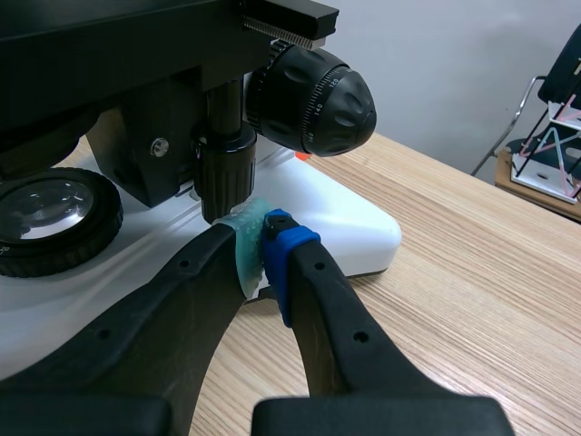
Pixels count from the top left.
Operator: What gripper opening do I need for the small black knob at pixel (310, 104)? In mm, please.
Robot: Roughly 62mm
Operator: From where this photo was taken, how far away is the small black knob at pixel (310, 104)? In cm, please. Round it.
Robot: Roughly 17cm
